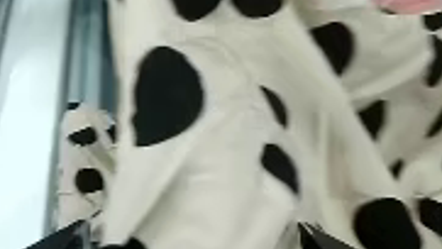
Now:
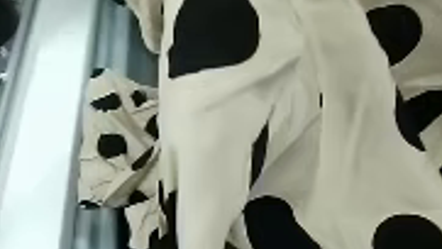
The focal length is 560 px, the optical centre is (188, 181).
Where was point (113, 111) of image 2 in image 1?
[90, 145]
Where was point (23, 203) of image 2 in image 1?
[1, 233]
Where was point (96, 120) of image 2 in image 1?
[73, 155]
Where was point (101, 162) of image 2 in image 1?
[79, 197]
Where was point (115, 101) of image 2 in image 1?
[91, 135]
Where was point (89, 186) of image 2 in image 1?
[67, 219]
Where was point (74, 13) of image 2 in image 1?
[45, 37]
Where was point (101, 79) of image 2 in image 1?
[76, 113]
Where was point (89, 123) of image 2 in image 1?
[66, 157]
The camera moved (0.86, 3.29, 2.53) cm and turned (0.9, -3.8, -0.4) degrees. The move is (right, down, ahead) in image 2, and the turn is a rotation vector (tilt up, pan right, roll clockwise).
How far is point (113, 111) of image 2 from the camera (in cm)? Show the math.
Match in image 1: (90, 145)
Lens distortion: small
Without the rotation = (90, 145) rotated by (-0.9, 3.8, 0.4) degrees = (128, 154)
Parallax in y = 154 − 111 = 43 px
Pixels from centre = 154 − 181 = -27 px
Depth = (focal length × move down − pixels from centre × move ahead) ÷ parallax = (560 × 3.29 − (-27) × 2.53) ÷ 43 = (1842.4 − (-68.31)) ÷ 43 = 1910.71 ÷ 43 = 44.4 cm
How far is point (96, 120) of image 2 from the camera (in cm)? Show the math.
Match in image 1: (73, 155)
Lens distortion: small
Without the rotation = (73, 155) rotated by (-0.9, 3.8, 0.4) degrees = (111, 163)
Parallax in y = 163 − 120 = 43 px
Pixels from centre = 163 − 181 = -18 px
Depth = (focal length × move down − pixels from centre × move ahead) ÷ parallax = (560 × 3.29 − (-18) × 2.53) ÷ 43 = (1842.4 − (-45.54)) ÷ 43 = 1887.94 ÷ 43 = 43.9 cm
